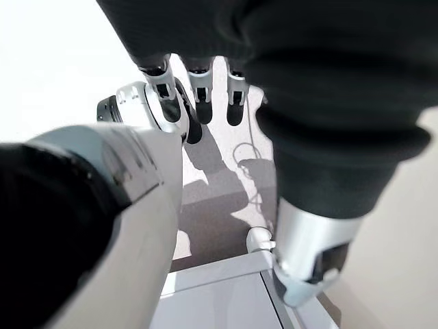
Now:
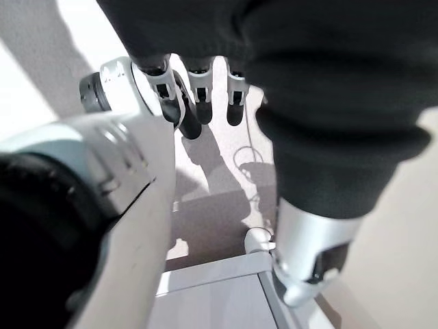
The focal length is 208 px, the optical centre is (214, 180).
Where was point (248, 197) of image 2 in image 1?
[249, 198]
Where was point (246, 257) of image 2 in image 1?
[247, 256]
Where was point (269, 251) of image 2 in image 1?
[271, 250]
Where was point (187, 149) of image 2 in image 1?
[189, 153]
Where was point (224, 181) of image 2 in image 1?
[225, 183]
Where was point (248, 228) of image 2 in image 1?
[249, 228]
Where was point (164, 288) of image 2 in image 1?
[170, 288]
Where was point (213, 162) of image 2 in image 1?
[215, 164]
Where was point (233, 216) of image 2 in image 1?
[235, 216]
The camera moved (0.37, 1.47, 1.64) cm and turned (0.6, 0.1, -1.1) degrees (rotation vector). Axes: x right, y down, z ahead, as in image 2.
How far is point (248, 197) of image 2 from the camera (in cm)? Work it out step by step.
Same point in image 1: (249, 198)
Lens distortion: small
Without the rotation = (249, 198) rotated by (-0.6, -0.1, 1.1) degrees = (248, 201)
Disparity in y = 201 - 197 = 4 px, too small to triangulate
Depth by eye ~ 73.5 cm
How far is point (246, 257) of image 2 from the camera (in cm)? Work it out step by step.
Same point in image 1: (247, 256)
Lens distortion: small
Without the rotation = (247, 256) rotated by (-0.6, -0.1, 1.1) degrees = (245, 259)
Disparity in y = 259 - 257 = 2 px, too small to triangulate
Depth by eye ~ 65.8 cm
